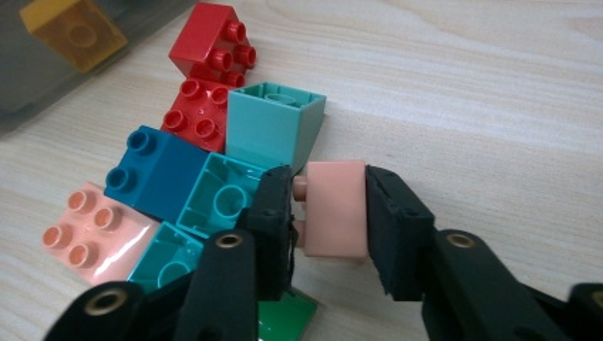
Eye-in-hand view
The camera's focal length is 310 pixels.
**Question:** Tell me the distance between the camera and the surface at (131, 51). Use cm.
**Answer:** ~18.3 cm

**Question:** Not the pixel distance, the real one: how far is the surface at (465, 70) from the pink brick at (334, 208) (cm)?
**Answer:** ~10.0 cm

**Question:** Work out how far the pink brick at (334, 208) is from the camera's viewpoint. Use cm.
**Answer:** ~9.6 cm

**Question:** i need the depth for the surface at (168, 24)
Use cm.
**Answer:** ~18.5 cm

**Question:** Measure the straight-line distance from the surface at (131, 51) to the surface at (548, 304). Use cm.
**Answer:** ~21.7 cm

